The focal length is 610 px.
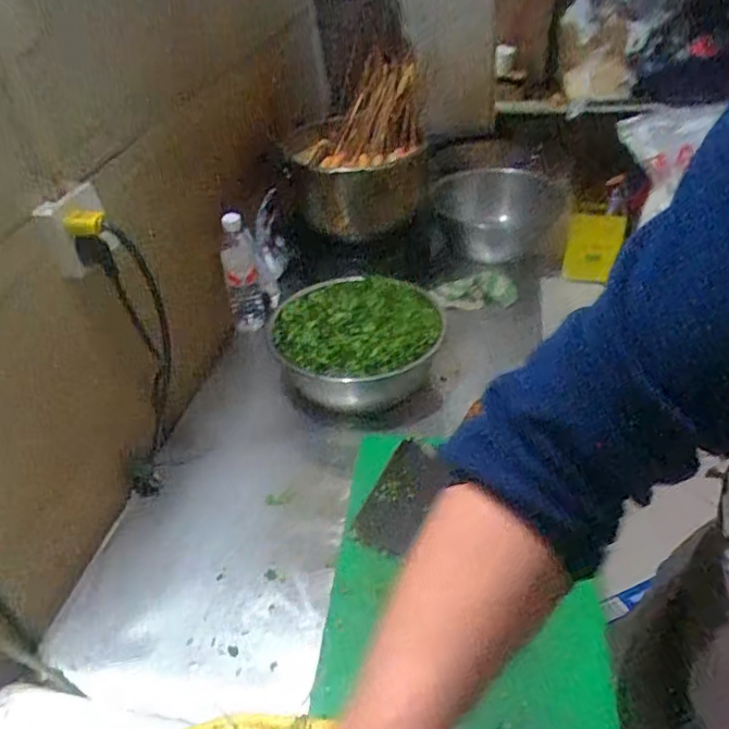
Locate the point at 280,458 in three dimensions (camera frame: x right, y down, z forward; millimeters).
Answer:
(-131, 146, 944)

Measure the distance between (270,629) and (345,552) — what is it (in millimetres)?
131

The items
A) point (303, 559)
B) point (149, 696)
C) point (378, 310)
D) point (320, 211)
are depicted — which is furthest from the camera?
point (320, 211)

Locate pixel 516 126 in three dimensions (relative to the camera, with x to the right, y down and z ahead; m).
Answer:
(0.405, -0.635, 1.625)

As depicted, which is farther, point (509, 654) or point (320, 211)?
point (320, 211)

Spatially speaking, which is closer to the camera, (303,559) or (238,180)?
(303,559)

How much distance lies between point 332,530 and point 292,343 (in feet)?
0.989

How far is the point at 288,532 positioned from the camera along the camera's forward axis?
2.807ft

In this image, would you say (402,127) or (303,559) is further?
(402,127)

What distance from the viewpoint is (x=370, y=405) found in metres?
1.019

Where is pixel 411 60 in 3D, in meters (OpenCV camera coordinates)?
(0.093, -0.595, 1.191)

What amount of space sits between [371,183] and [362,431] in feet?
1.678

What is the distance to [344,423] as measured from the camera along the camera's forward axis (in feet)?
3.263

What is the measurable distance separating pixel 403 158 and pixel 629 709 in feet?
3.163

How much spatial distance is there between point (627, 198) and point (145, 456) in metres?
2.190

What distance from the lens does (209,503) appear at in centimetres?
88.9

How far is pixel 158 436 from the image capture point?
3.123ft

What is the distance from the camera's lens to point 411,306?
1.063 m

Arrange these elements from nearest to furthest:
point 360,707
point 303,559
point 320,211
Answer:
point 360,707 < point 303,559 < point 320,211

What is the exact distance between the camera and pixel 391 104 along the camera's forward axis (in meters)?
1.183

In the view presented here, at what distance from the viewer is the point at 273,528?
862 mm

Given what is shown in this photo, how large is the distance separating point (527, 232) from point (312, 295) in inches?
23.67

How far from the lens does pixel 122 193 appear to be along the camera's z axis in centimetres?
87.6
